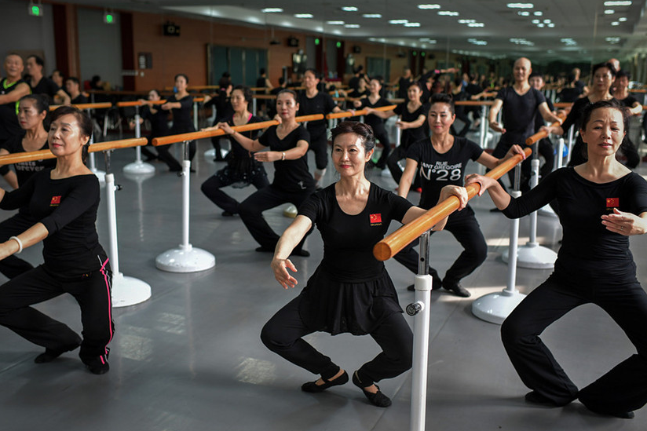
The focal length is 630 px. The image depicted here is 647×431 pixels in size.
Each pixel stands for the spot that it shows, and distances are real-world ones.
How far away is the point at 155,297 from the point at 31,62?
4.08m

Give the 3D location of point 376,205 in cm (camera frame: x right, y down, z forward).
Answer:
(22, -4, 261)

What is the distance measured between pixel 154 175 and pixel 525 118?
17.6 ft

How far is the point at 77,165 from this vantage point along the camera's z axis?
9.97ft

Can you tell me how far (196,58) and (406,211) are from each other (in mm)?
15483

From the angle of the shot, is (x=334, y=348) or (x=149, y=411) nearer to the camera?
(x=149, y=411)

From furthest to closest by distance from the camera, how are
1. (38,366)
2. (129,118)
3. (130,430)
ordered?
1. (129,118)
2. (38,366)
3. (130,430)

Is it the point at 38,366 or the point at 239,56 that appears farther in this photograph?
the point at 239,56

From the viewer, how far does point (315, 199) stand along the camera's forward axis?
2614 mm

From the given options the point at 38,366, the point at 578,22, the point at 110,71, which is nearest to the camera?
the point at 38,366

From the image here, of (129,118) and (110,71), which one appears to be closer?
(129,118)

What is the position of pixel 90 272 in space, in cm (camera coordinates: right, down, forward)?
(-115, 28, 308)

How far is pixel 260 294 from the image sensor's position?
427 cm

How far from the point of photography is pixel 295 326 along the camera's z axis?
8.80ft

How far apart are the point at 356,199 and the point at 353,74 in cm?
1114

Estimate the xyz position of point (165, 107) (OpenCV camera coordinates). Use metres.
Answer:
(-2.12, -1.45, 8.40)

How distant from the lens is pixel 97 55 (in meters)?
15.9

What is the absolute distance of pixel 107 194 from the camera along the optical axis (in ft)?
13.3

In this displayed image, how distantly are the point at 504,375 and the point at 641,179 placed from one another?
115 centimetres

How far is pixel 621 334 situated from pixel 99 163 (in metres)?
8.92

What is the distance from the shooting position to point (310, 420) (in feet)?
8.74

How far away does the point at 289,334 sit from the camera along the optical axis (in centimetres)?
267

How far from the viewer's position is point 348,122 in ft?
8.99
